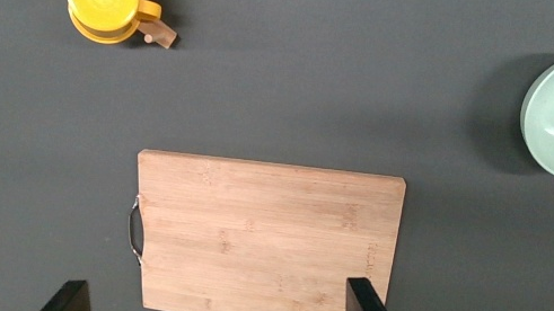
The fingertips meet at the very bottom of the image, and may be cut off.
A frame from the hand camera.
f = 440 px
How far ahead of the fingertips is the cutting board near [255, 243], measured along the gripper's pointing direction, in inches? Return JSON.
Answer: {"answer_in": 15.4}
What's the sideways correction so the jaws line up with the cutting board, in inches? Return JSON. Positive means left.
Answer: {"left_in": -0.8}
